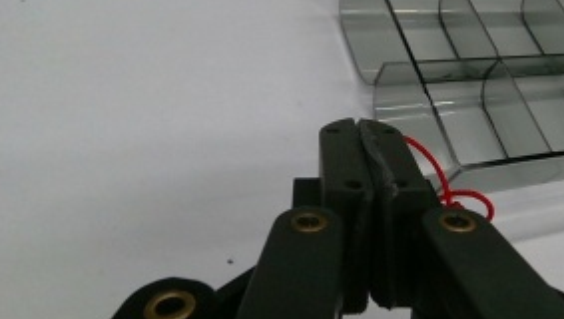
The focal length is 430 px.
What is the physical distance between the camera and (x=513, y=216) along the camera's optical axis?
7.30 inches

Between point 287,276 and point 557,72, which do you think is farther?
point 557,72

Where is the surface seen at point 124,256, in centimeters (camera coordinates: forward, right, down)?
(15.9, -5.5, 3.4)

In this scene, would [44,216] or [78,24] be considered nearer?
[44,216]

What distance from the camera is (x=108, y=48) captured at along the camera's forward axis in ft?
0.659

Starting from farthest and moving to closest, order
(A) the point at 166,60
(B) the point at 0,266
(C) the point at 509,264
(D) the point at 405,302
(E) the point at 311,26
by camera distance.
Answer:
1. (E) the point at 311,26
2. (A) the point at 166,60
3. (B) the point at 0,266
4. (D) the point at 405,302
5. (C) the point at 509,264

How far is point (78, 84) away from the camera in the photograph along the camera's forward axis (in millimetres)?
190

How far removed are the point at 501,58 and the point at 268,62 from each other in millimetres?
111

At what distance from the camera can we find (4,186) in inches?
6.55

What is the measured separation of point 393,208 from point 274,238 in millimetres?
25

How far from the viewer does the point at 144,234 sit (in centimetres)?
16.4

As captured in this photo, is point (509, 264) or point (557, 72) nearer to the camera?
point (509, 264)

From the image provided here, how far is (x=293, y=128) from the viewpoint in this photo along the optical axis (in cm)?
19.3

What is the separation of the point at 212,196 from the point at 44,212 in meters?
0.058

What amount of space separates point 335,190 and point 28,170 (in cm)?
13.5

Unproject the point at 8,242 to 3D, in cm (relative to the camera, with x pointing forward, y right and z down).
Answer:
(15.8, -9.2, 2.8)

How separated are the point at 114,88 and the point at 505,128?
182 millimetres

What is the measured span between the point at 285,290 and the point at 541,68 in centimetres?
21.1

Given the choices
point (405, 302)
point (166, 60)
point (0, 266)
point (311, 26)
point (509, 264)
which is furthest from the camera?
point (311, 26)

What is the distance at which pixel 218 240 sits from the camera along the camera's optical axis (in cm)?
16.6

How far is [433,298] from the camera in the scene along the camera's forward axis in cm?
7.2

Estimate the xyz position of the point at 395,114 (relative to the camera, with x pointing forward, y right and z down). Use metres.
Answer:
(0.199, 0.054, -0.021)

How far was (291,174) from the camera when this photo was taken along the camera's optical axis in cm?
18.2
